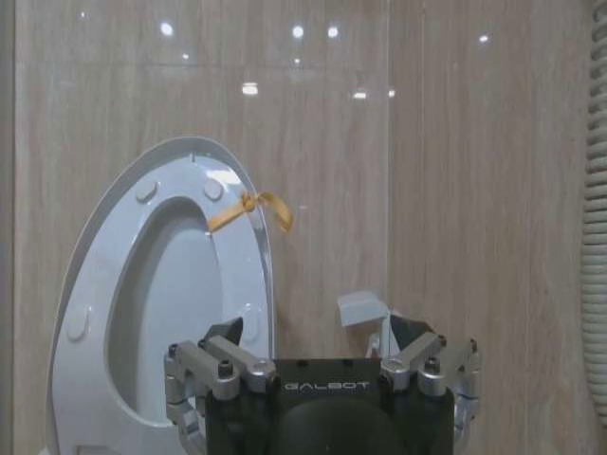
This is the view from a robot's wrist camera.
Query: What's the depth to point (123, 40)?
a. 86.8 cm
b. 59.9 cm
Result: a. 86.8 cm
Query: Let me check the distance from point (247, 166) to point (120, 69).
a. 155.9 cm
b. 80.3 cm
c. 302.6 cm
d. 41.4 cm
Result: d. 41.4 cm
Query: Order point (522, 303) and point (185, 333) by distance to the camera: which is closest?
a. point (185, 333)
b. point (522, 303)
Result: b. point (522, 303)
